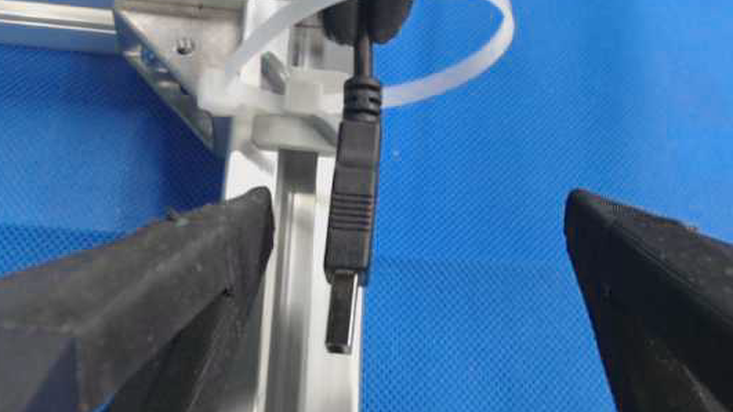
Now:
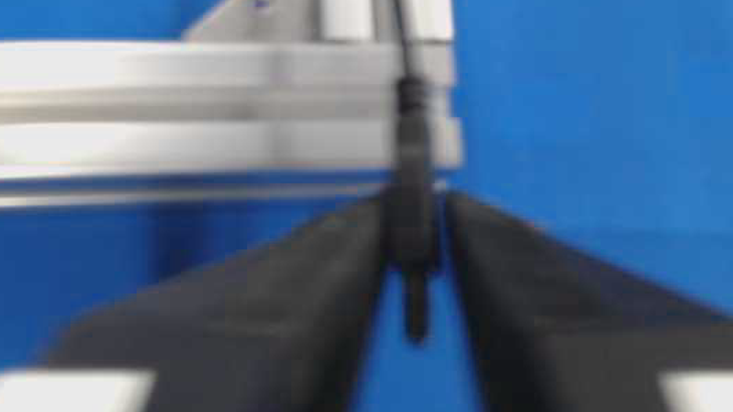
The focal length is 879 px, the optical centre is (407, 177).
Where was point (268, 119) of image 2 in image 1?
out of view
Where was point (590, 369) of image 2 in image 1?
on the gripper
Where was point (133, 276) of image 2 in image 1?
out of view
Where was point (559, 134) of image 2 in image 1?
out of view
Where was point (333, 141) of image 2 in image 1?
out of view
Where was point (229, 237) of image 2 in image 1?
out of view
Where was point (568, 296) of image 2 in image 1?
on the gripper
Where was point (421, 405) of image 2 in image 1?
out of view
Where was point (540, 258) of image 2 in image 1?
on the gripper
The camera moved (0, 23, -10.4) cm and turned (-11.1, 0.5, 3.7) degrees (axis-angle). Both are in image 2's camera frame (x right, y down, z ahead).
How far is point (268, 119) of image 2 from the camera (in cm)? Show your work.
Match in image 1: out of view, so can't triangulate
Estimated depth: about 17.8 cm
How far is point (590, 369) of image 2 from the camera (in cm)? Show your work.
Match in image 1: it moves with the camera, so can't triangulate
Estimated depth: about 7.1 cm
